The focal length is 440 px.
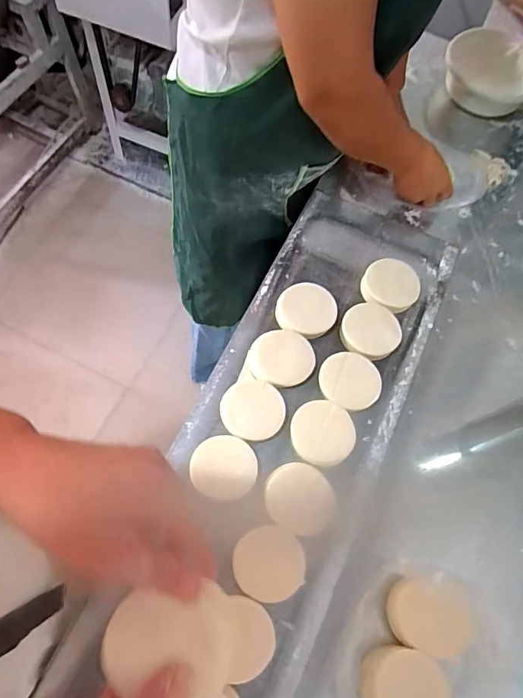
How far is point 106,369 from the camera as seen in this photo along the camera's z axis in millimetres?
1530

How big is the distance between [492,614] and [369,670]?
17.5 centimetres

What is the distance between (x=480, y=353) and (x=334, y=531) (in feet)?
1.261

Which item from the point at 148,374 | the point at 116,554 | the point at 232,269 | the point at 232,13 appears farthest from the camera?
the point at 148,374

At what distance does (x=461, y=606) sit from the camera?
54.0 cm

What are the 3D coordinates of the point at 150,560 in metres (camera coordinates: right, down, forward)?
(-0.068, 0.129, 0.251)

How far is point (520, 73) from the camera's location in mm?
955

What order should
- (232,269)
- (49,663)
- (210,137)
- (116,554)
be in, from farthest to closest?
(232,269)
(210,137)
(49,663)
(116,554)

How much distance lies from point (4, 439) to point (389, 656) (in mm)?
501

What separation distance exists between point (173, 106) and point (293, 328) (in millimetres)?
410

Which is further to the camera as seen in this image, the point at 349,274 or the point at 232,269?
the point at 232,269

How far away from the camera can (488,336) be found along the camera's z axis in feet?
2.420

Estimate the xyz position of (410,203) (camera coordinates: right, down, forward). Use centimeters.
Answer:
(26.3, -25.5, 82.7)

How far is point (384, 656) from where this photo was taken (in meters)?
0.499

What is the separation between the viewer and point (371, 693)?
48.3 cm

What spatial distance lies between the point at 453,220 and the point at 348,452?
50.5 cm

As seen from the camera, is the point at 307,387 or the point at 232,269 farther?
the point at 232,269

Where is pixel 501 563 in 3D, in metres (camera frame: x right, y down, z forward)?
(0.317, 0.286, 0.578)

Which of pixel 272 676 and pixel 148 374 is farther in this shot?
pixel 148 374

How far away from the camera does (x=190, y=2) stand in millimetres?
626

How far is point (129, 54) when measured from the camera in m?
1.576

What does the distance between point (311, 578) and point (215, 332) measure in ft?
2.812

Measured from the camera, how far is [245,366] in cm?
63.2
